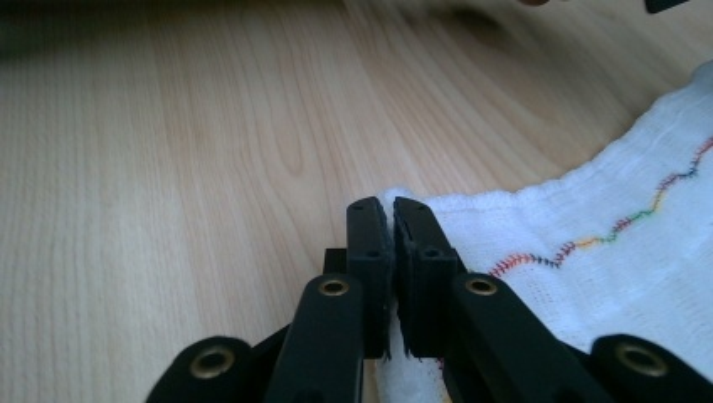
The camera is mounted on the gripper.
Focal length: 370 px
(1) Camera-to-point at (596, 39) range?
Solution: 220 mm
(2) Work out how far the point at (148, 150) is from the camera's viewpoint.
Solution: 137 mm
(3) How far do you reckon the point at (268, 314) is from the point at (148, 150)?
Solution: 77 mm
(4) The point at (325, 101) or the point at (89, 234): which one is nearer the camera?
Solution: the point at (89, 234)
(5) In this picture, how far from the camera is the point at (377, 103)?
Solution: 166 mm
